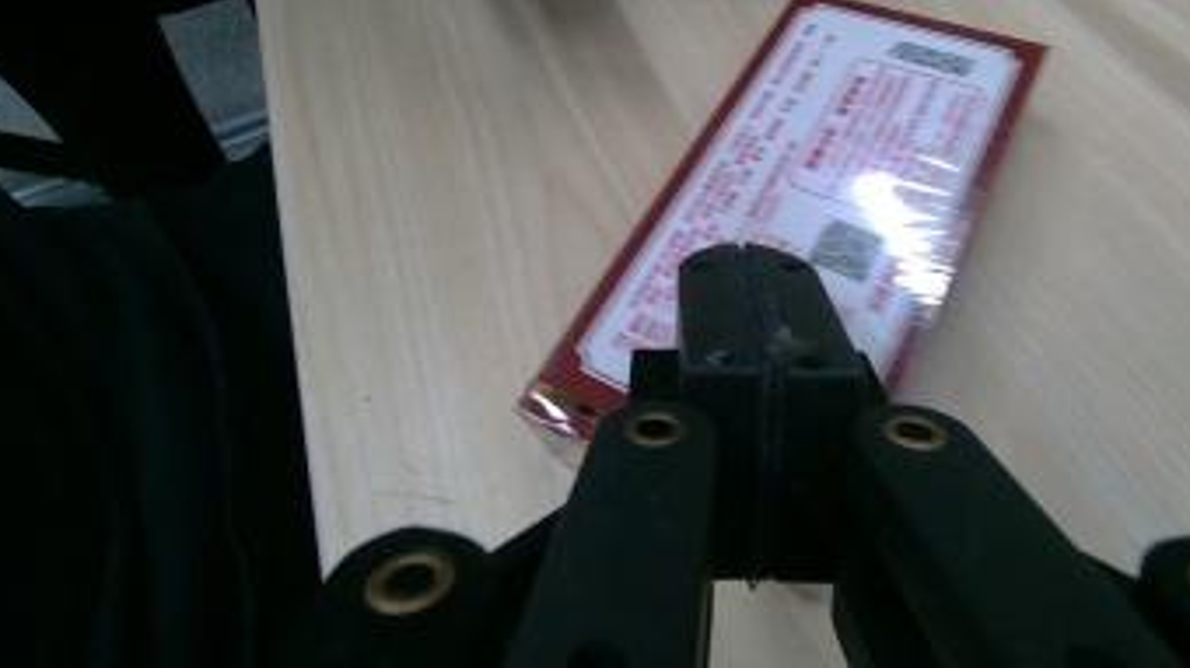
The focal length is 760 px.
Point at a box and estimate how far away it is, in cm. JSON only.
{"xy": [834, 180], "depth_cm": 15.1}
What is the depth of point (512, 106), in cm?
21.2
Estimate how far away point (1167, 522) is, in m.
0.130
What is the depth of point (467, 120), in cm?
21.1
